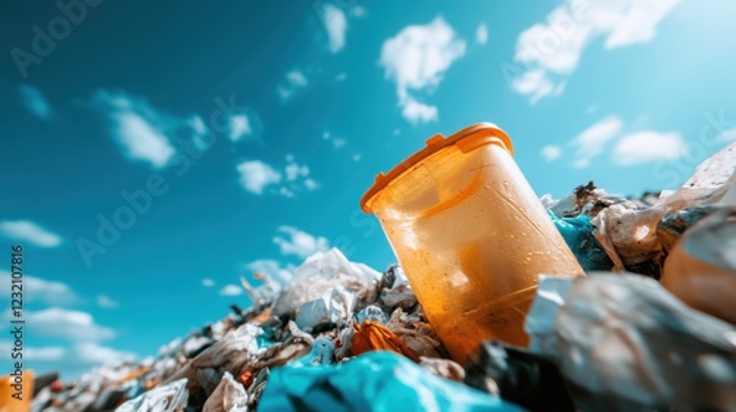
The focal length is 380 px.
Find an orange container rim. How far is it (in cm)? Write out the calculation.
Location: (436, 146)
Edge pixels: (361, 197), (498, 127)
Span in pixels = sqrt((498 - 361)^2 + (197 - 127)^2) = 154 px
Physical span: about 12.4 cm
Distance = focal length * physical span / span in pixels = 380 * 12.4 / 154 = 30.6 cm
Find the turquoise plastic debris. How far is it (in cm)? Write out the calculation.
Location: (582, 242)
Edge pixels: (548, 209), (605, 270)
Span in pixels = sqrt((605 - 548)^2 + (270 - 209)^2) = 83 px
Physical span: about 8.9 cm
Distance = focal length * physical span / span in pixels = 380 * 8.9 / 83 = 40.7 cm
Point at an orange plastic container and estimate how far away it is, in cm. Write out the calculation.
Location: (470, 236)
Edge pixels: (434, 136), (508, 342)
Span in pixels = sqrt((508 - 434)^2 + (342 - 136)^2) = 219 px
Physical span: about 17.0 cm
Distance = focal length * physical span / span in pixels = 380 * 17.0 / 219 = 29.5 cm
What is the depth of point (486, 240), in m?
0.281
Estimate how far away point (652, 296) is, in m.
0.157
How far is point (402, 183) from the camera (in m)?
0.320
